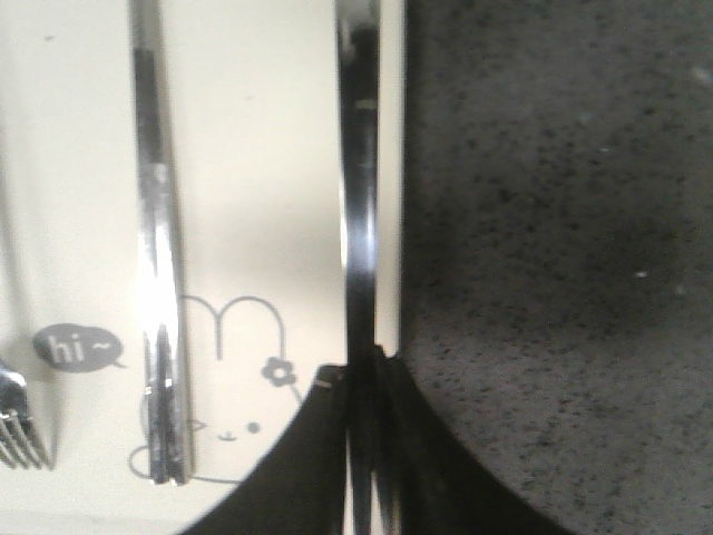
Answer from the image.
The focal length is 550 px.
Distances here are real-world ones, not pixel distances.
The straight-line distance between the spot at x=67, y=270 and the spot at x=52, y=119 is 5.0 centimeters.
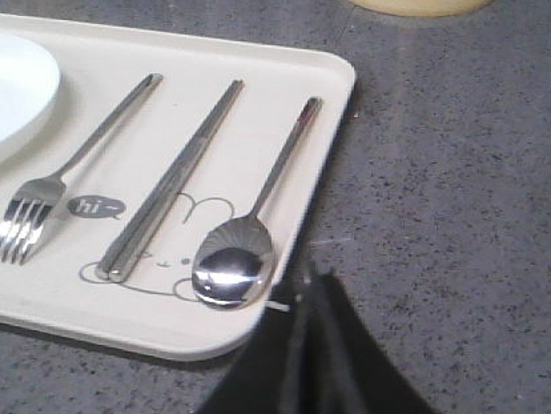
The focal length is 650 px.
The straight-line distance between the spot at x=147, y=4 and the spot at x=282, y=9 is 11.7 centimeters.
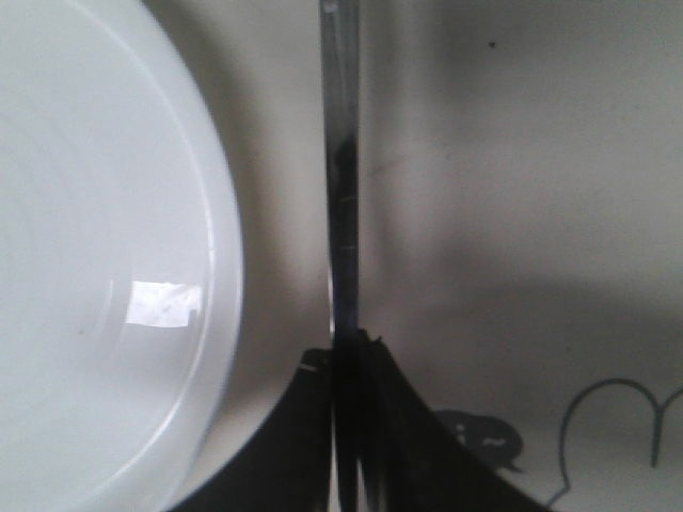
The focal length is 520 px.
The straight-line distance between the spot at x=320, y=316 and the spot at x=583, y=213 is 7.3 centimeters.
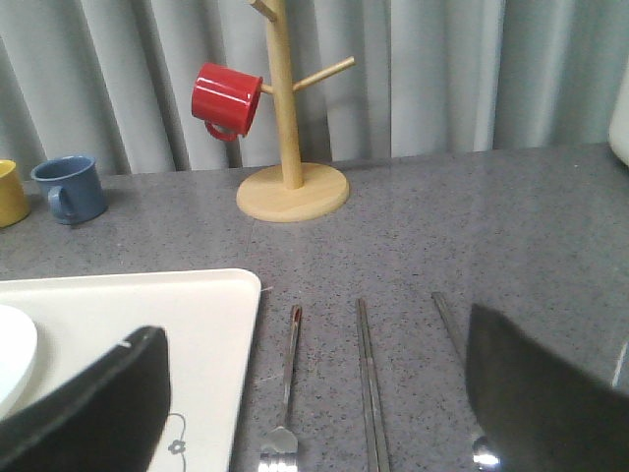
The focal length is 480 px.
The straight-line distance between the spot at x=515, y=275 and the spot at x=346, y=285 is 15.9 centimeters.
